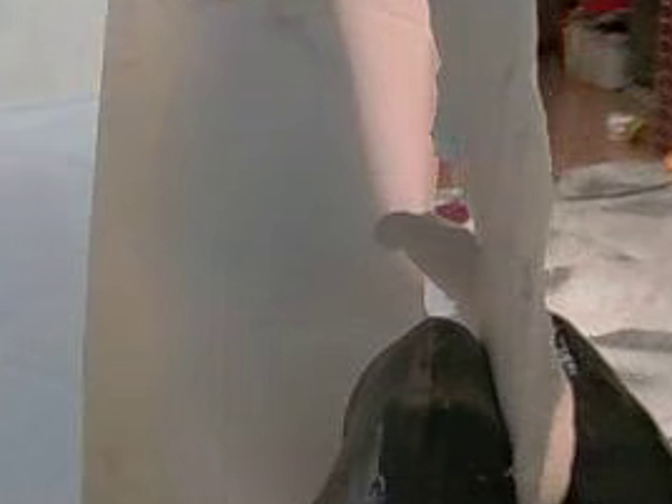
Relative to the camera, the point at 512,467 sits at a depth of 2.6 in.
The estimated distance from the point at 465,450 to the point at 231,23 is 3.4 in.
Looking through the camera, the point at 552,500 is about 2.5 in away.
